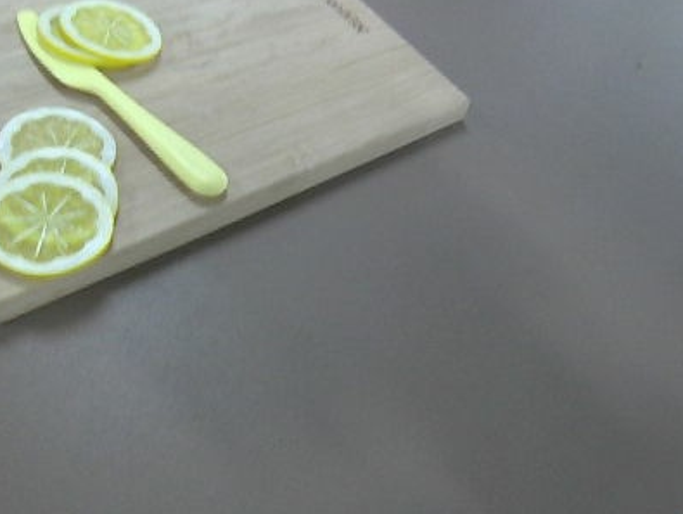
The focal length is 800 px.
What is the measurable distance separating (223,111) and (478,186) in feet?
0.54

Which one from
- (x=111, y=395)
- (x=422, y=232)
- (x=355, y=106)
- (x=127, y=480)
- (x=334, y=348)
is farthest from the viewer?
(x=355, y=106)

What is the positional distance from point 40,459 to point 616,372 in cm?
29.8

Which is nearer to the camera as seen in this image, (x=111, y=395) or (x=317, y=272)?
(x=111, y=395)

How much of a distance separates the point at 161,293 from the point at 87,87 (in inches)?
5.21

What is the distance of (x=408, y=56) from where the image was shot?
562 mm

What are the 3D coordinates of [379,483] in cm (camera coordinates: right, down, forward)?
(1.7, 10.4, 36.3)

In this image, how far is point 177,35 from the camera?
1.683 feet

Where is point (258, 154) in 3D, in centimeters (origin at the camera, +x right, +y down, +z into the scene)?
(-4.7, -5.7, 46.1)

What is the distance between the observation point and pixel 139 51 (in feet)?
1.58

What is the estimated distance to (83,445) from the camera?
13.54 inches

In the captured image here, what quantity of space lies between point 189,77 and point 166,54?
0.02 m

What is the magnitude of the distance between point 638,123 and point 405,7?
200 mm

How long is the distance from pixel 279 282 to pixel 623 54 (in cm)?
40.1

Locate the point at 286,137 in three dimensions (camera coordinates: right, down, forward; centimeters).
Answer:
(-3.2, -7.0, 47.7)

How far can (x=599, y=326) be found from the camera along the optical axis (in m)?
0.46

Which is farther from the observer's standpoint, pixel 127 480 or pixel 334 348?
pixel 334 348

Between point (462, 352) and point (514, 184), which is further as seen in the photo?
point (514, 184)

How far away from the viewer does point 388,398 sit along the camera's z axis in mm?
394

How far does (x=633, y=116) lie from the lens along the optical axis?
0.61 meters

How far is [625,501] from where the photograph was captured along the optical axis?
15.20 inches

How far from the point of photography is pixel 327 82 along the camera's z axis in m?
0.52

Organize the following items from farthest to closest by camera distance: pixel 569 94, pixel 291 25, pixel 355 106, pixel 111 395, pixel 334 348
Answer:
1. pixel 569 94
2. pixel 291 25
3. pixel 355 106
4. pixel 334 348
5. pixel 111 395
